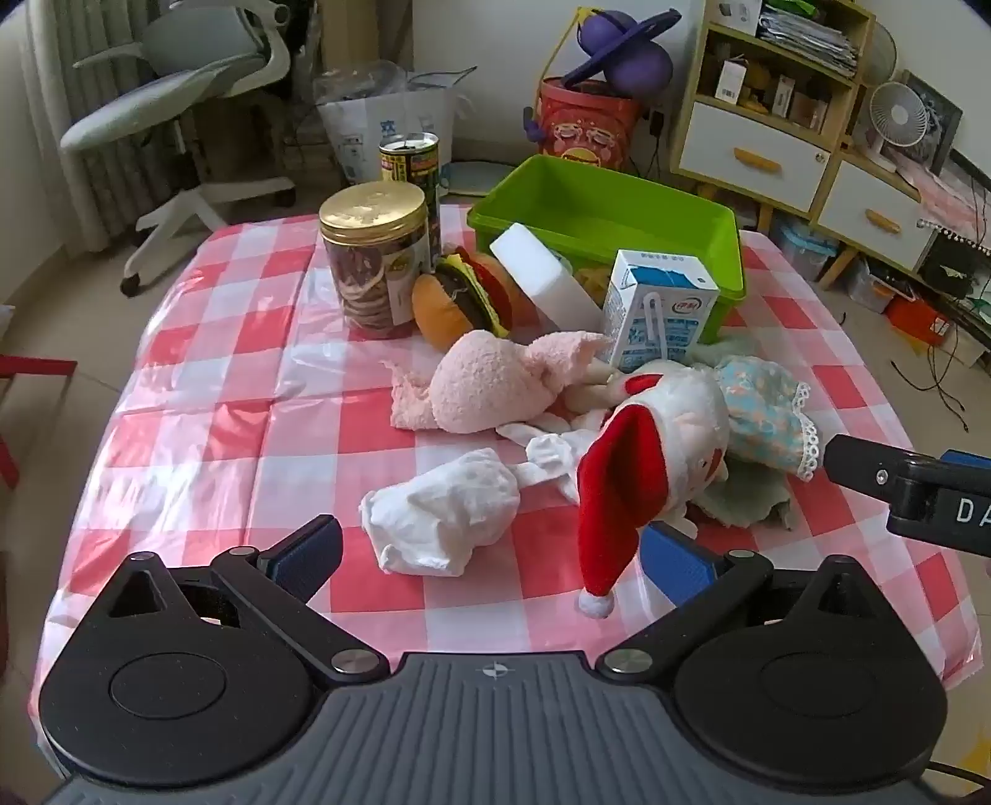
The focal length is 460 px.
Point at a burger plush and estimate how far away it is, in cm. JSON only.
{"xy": [469, 291], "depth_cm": 31.5}
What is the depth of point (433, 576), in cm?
25.5
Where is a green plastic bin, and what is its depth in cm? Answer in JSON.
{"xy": [586, 213], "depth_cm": 52.1}
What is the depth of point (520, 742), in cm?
4.5
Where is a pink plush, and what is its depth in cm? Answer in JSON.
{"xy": [490, 381], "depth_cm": 27.5}
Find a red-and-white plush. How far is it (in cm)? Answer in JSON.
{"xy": [658, 451], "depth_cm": 20.4}
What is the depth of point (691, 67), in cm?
73.7
